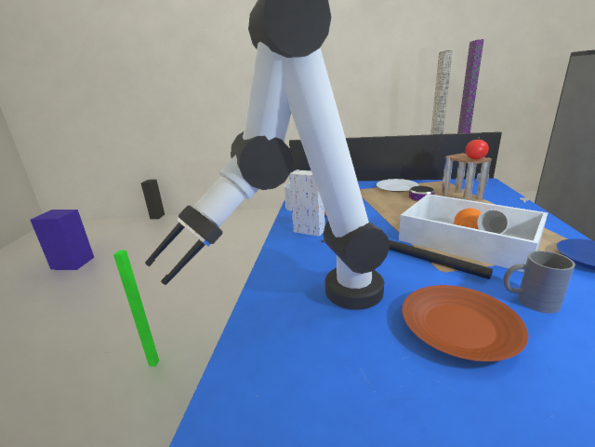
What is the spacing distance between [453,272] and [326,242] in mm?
310

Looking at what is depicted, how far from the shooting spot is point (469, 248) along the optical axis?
2.562ft

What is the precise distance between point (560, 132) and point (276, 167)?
1.250 m

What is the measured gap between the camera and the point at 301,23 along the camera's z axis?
428mm

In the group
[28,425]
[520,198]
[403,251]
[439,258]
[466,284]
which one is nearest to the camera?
[466,284]

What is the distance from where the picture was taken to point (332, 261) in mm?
819

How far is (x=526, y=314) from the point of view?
0.604m

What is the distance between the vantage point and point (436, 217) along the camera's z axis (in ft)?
3.298

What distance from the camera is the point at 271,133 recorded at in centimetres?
53.1

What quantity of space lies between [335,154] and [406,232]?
0.438 metres

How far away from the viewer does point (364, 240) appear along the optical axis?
0.591m

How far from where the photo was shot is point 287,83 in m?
0.483

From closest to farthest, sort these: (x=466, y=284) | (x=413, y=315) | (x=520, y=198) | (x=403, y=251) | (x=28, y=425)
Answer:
(x=413, y=315) → (x=466, y=284) → (x=403, y=251) → (x=520, y=198) → (x=28, y=425)

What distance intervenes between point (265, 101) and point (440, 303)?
491mm

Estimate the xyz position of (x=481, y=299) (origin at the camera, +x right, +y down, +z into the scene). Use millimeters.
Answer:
(351, 145, 626)

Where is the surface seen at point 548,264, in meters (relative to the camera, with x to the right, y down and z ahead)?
(0.481, 0.079, 0.630)

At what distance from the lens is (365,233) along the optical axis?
1.920ft

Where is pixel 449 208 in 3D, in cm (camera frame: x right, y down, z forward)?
(45.0, -4.5, 97.0)

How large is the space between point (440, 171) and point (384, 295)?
0.944 m

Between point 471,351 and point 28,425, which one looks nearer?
point 471,351

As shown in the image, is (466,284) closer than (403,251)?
Yes

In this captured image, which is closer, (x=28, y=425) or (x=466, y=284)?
(x=466, y=284)

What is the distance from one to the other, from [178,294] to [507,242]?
2.096 meters
